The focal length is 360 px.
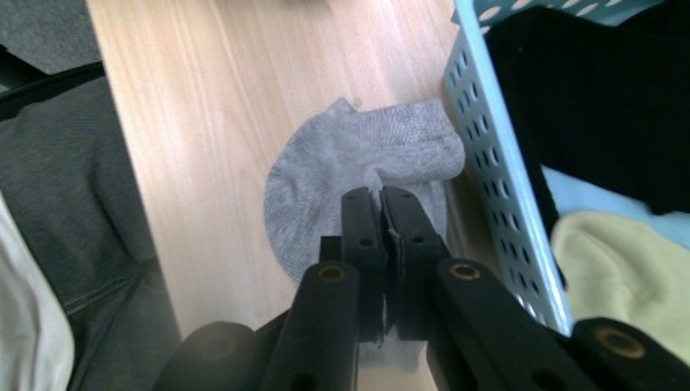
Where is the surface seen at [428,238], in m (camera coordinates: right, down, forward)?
(0.019, 0.010, 0.079)

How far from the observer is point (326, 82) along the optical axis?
216 millimetres

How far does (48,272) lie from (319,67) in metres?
0.289

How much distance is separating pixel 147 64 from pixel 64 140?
0.144 metres

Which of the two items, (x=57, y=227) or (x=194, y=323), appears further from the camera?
(x=57, y=227)

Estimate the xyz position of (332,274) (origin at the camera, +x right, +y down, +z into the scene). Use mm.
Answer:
(-2, 16, 73)

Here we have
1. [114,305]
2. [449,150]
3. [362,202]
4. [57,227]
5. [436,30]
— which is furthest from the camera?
[114,305]

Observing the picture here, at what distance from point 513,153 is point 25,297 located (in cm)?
37.4

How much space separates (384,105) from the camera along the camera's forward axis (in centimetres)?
21.2

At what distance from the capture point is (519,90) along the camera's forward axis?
19.2 cm

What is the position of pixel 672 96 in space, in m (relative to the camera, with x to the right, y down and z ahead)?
(0.170, -0.051, 0.182)

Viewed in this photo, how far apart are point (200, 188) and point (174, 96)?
0.061 meters

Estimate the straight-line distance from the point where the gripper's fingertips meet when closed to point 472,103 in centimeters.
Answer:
8.5

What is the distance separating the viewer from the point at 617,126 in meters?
0.189

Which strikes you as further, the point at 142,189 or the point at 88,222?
the point at 88,222

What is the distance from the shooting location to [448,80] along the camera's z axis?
195 millimetres

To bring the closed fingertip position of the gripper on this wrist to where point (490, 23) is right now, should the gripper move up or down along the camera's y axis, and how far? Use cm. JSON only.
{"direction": "up", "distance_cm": 8.5}

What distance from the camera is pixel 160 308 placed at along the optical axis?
1.093 ft

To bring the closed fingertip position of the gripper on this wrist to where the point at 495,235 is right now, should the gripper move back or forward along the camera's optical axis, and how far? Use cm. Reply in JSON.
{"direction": "forward", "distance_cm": 7.8}

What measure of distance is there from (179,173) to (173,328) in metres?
0.176

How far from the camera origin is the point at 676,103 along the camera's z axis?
0.182 metres

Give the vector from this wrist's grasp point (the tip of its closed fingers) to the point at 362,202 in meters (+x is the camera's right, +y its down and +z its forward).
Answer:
(-0.004, -0.004, -0.009)

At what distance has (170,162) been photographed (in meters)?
0.223

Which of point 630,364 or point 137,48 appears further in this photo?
point 137,48

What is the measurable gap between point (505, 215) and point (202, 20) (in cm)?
21.2

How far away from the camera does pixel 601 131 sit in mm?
191

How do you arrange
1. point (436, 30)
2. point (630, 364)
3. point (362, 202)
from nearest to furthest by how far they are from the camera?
point (630, 364) → point (362, 202) → point (436, 30)
